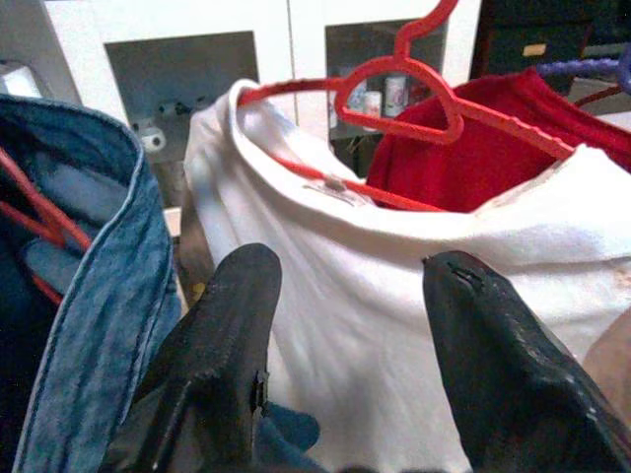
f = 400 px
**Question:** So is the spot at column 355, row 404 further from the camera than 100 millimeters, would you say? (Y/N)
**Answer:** Y

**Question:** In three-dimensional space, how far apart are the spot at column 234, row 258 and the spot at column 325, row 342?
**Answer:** Roughly 248 millimeters

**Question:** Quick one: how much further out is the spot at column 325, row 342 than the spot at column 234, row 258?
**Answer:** Roughly 233 millimeters

